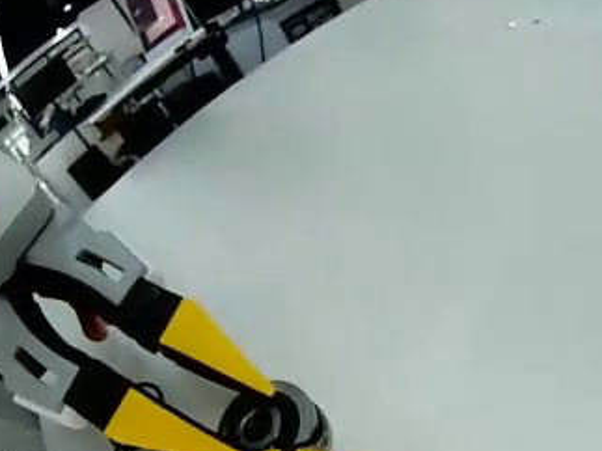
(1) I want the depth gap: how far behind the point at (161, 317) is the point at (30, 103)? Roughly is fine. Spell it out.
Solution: two thousand eight hundred two millimetres
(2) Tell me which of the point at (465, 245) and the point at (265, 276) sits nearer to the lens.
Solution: the point at (465, 245)
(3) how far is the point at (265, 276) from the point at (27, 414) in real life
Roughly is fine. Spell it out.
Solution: two hundred thirty-five millimetres
